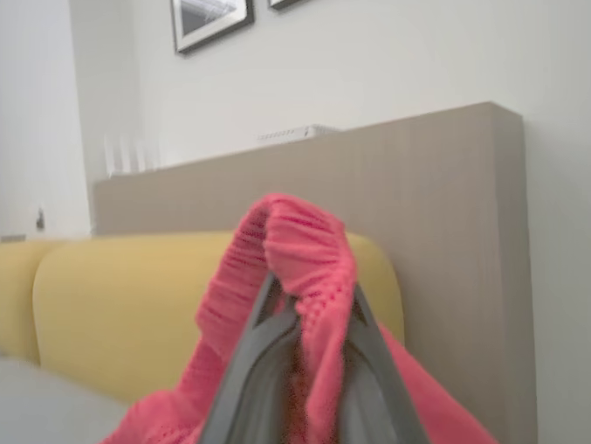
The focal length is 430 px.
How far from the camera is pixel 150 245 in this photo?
103.0 centimetres

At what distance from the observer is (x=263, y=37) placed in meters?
1.406

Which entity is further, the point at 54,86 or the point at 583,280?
the point at 54,86

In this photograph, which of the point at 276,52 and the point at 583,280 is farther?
the point at 276,52

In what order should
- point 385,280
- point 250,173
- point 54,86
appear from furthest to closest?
point 54,86 > point 250,173 > point 385,280

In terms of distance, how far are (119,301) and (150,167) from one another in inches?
36.72

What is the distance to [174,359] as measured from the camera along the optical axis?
2.789 ft

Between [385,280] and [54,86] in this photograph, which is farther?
[54,86]

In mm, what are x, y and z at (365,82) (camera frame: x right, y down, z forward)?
(195, -387, 1186)

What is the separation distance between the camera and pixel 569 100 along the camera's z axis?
885mm

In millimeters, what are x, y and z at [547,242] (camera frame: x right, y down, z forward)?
(562, 46, 930)

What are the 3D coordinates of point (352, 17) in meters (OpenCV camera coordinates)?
(0.159, -0.575, 1.194)

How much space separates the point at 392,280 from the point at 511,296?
23.1 centimetres

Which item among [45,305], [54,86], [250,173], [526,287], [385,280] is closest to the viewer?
[385,280]

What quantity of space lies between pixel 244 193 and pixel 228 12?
696 mm

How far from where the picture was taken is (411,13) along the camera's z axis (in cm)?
108.6

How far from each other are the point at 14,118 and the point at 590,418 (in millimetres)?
2578

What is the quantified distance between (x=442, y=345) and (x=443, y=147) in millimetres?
385

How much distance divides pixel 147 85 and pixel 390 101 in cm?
115.3

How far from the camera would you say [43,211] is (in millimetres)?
1991

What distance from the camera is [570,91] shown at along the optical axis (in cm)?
88.2

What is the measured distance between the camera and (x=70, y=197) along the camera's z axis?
1.797 meters

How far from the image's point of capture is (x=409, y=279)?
0.863m
